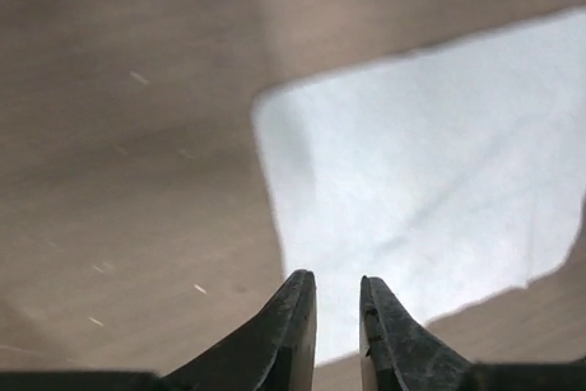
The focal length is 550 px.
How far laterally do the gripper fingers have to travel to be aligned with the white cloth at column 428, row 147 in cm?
right 3.2 cm
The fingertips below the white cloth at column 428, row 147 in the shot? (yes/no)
yes
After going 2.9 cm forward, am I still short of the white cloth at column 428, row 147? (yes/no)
yes
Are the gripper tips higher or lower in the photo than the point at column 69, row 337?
higher
